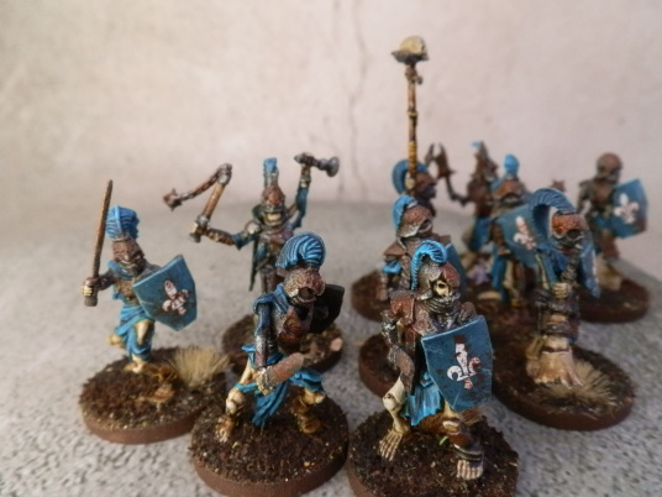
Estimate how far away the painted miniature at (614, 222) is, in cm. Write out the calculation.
Edges: (610, 152), (614, 322)
True size ≈ 4.0 cm
Apparent size = √((614 - 610)² + (322 - 152)²) = 170 px
Focal length ≈ 530 px
Depth = focal length · true size / apparent size = 530 · 4.0 / 170 = 12.5 cm
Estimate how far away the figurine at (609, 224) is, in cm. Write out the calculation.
Edges: (610, 152), (614, 322)
True size ≈ 4.0 cm
Apparent size = √((614 - 610)² + (322 - 152)²) = 170 px
Depth = focal length · true size / apparent size = 530 · 4.0 / 170 = 12.5 cm
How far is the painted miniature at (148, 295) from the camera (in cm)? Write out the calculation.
Edges: (111, 180), (101, 437)
True size ≈ 4.3 cm
Apparent size = √((111 - 101)² + (437 - 180)²) = 257 px
Depth = focal length · true size / apparent size = 530 · 4.3 / 257 = 8.9 cm
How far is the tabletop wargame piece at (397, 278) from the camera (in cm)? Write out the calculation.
Edges: (456, 251), (359, 375)
True size ≈ 2.9 cm
Apparent size = √((456 - 359)² + (375 - 251)²) = 157 px
Depth = focal length · true size / apparent size = 530 · 2.9 / 157 = 9.8 cm
